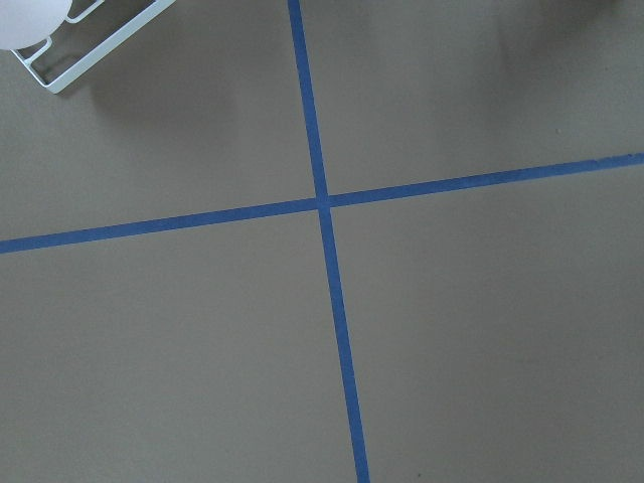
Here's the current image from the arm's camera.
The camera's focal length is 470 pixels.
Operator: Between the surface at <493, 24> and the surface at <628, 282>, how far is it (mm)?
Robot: Around 245 millimetres
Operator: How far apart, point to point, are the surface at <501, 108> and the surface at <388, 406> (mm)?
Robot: Around 265 millimetres
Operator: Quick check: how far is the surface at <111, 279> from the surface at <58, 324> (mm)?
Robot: Around 54 millimetres
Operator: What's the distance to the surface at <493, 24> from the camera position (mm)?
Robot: Around 399 millimetres
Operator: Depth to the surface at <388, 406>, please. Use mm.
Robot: Around 378 millimetres
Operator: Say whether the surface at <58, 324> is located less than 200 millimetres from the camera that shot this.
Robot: No
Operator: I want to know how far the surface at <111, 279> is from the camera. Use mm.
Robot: Around 376 millimetres
